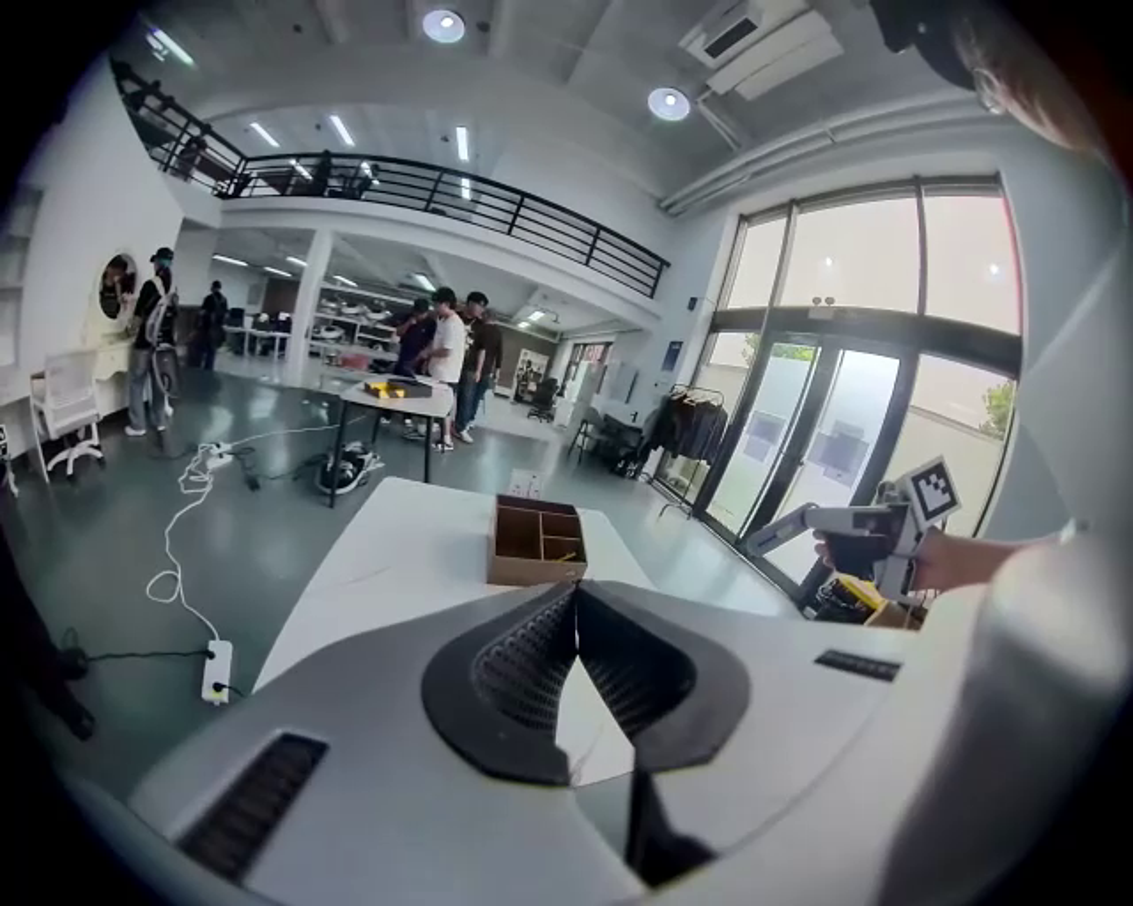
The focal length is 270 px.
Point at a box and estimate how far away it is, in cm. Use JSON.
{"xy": [535, 540], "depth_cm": 56.9}
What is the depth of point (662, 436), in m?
3.271
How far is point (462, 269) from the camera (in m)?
4.345
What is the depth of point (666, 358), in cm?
376.6
